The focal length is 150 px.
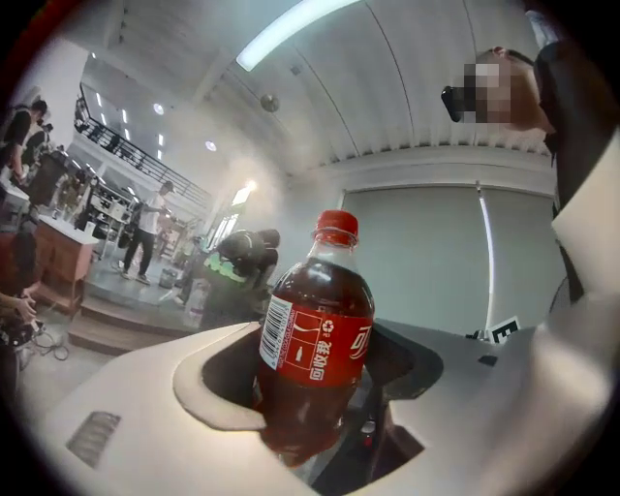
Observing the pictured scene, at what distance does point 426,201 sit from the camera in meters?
1.287

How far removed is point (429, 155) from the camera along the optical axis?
115.2 centimetres

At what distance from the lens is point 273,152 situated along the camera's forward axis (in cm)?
193.6

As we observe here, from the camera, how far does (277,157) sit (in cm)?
202.8

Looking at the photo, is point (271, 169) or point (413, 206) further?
point (271, 169)

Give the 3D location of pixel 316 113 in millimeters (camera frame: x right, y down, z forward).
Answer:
(76, -1474, 1245)

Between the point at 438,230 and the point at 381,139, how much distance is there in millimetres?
1166

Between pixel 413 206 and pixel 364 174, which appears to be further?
pixel 364 174

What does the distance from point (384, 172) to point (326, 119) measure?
89.7 cm

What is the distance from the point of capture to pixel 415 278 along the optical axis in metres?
1.173

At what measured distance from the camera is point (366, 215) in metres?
1.660

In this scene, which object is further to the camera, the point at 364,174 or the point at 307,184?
the point at 307,184

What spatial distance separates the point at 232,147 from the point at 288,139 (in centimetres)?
77.3

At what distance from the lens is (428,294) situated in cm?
105.8

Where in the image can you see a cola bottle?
(317, 348)

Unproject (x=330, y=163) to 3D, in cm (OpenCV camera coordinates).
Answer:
(30.7, -124.1, 190.0)

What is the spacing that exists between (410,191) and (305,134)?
56.12 inches

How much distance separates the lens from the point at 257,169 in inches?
79.75
